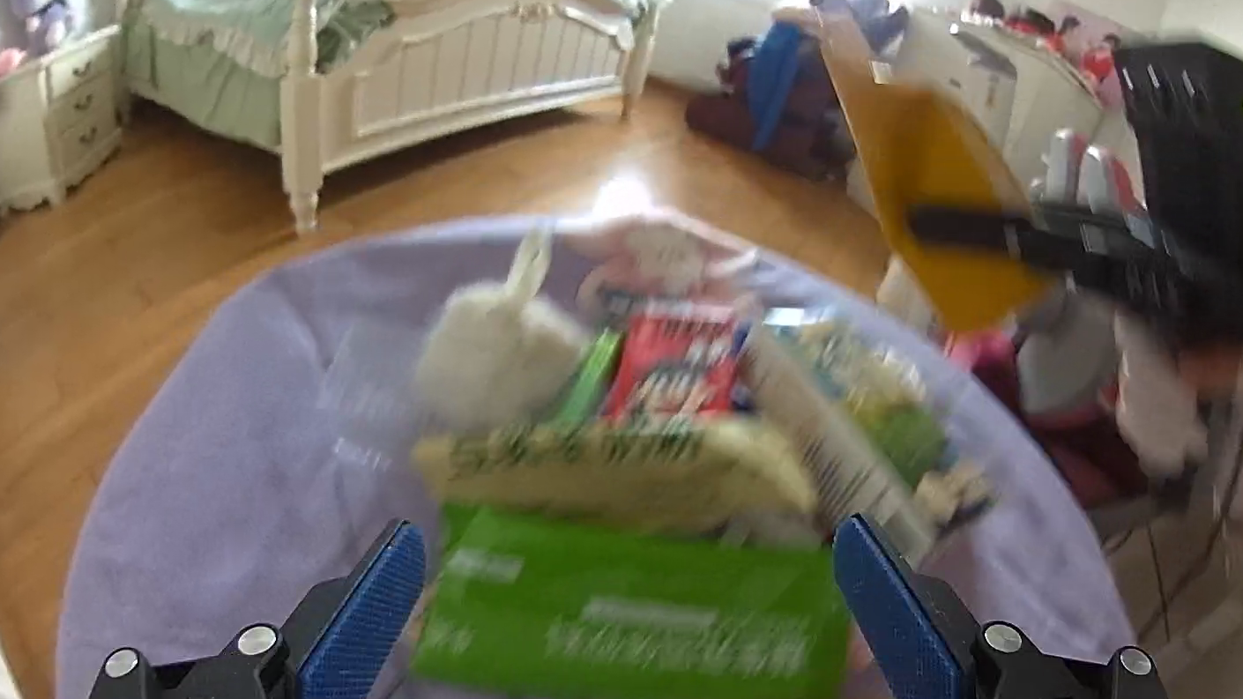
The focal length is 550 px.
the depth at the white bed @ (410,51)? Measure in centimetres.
120.9
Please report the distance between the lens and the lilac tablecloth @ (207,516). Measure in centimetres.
15.9
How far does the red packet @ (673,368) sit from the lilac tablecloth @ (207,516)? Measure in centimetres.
20.2
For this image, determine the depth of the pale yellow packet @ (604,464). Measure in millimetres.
167
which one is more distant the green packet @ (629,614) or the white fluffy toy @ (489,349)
white fluffy toy
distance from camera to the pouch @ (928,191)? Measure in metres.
0.179
